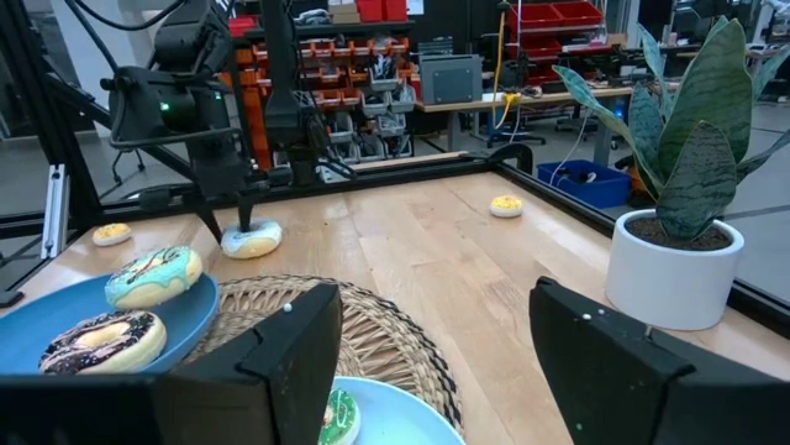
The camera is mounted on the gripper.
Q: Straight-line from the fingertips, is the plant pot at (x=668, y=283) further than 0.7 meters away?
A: No
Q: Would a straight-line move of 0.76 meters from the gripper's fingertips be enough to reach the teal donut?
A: Yes
